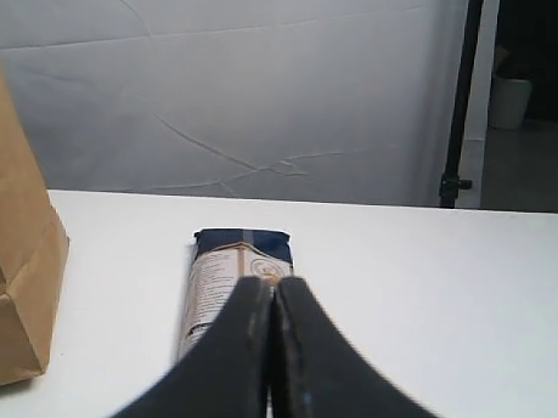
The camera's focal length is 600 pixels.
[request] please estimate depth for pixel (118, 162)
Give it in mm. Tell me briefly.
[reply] I'd estimate 1058 mm.
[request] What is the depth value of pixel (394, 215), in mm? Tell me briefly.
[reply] 741 mm or so.
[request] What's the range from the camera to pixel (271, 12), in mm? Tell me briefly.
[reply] The camera is 939 mm from pixel (271, 12).
